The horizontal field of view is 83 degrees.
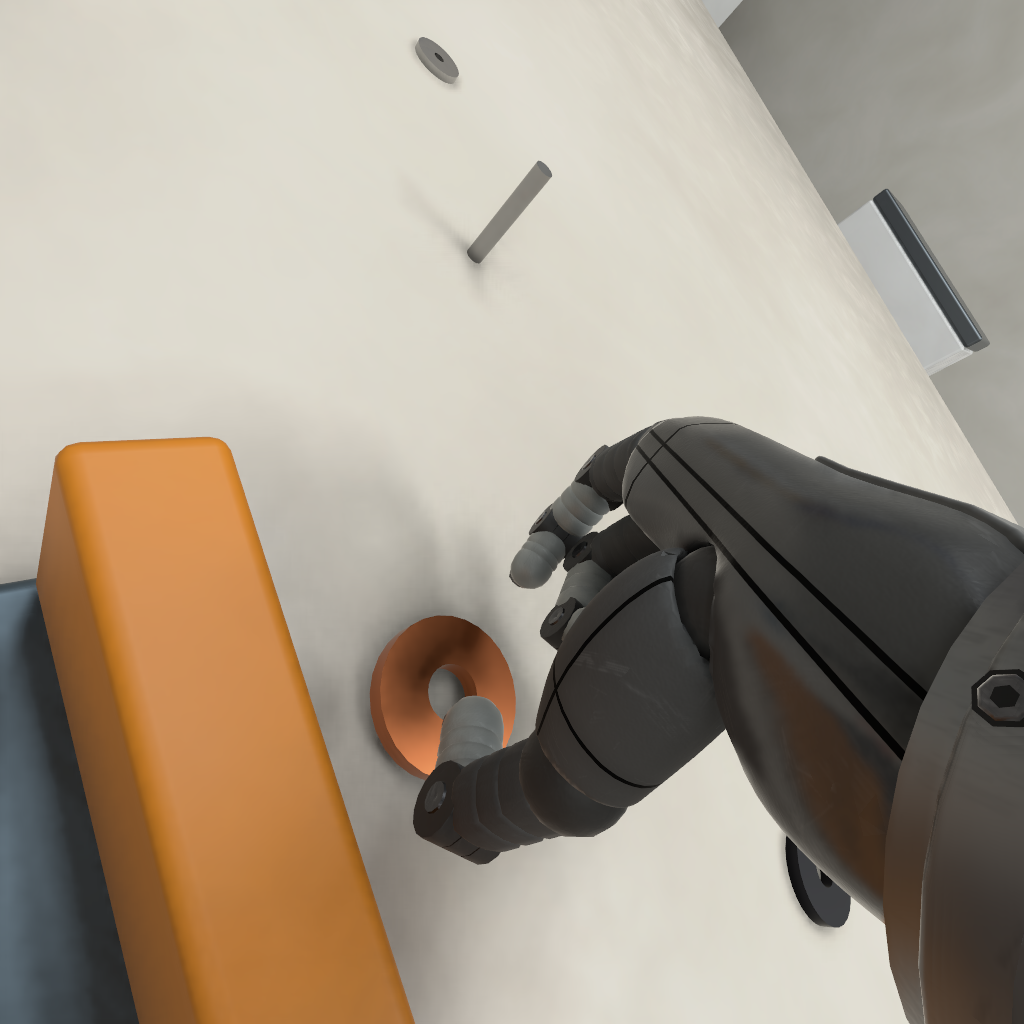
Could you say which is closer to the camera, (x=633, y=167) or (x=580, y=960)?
(x=580, y=960)

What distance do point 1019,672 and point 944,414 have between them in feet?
3.891

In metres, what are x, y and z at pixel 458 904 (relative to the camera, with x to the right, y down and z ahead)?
(-0.013, 0.097, 0.142)

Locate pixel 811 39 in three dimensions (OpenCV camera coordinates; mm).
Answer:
(1462, -2307, 2795)

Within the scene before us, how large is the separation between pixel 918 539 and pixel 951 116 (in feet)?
11.503

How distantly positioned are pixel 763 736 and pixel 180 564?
74 mm

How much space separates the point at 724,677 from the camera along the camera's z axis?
2.63 inches

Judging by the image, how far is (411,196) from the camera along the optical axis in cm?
25.4

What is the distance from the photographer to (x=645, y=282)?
382 millimetres

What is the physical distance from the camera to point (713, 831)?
209 millimetres

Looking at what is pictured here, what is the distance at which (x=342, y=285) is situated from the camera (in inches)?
8.04

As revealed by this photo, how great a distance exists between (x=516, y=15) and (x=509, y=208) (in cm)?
32.1

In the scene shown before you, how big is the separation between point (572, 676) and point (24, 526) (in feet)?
0.384

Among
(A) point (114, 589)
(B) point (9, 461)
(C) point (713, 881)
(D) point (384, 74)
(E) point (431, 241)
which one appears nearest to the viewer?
(A) point (114, 589)

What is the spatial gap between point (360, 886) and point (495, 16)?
526mm

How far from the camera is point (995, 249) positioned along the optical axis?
8.012ft

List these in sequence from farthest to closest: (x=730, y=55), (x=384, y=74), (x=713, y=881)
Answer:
(x=730, y=55) → (x=384, y=74) → (x=713, y=881)

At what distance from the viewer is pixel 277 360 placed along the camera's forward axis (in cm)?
17.4

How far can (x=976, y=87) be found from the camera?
2413 mm

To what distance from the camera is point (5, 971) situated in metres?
0.088

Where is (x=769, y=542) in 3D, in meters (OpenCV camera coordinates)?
(0.030, 0.004, 0.067)

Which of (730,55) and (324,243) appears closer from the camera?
(324,243)

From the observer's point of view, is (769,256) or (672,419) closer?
(672,419)
